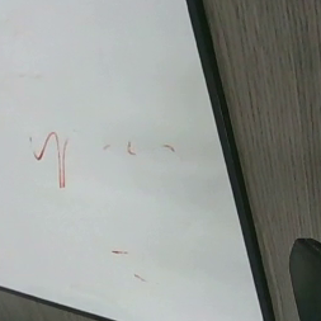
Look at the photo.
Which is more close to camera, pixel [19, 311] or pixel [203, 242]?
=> pixel [203, 242]
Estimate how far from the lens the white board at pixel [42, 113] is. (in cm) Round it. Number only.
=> 32
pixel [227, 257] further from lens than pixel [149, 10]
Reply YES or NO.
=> YES
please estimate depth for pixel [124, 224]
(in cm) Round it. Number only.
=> 33
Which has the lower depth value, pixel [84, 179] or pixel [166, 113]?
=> pixel [166, 113]
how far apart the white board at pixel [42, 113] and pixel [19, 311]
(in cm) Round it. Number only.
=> 27
